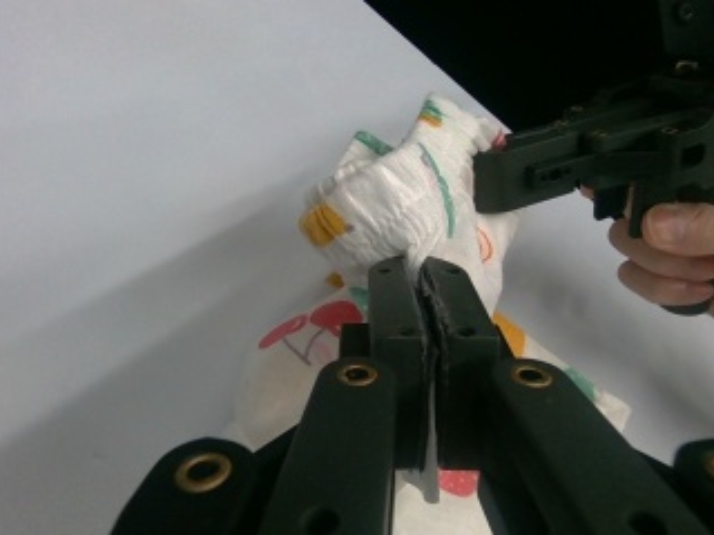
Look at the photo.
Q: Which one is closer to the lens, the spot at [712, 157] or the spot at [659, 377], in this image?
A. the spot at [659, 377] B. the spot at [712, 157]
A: B
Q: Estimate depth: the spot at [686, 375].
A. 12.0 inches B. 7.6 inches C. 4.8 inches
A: A
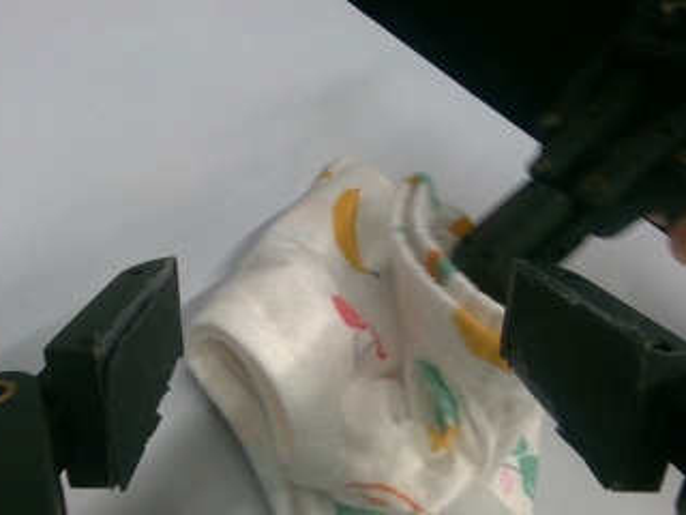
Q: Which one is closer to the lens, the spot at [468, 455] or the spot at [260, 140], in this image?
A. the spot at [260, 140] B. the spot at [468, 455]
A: B
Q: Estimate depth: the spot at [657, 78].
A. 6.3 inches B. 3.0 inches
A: A
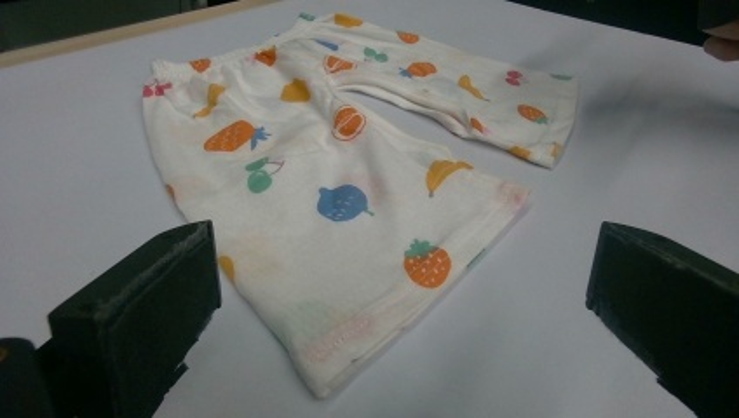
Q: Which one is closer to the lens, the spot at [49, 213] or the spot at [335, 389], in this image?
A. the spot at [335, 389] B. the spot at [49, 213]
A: A
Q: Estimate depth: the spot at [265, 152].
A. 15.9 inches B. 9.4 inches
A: B
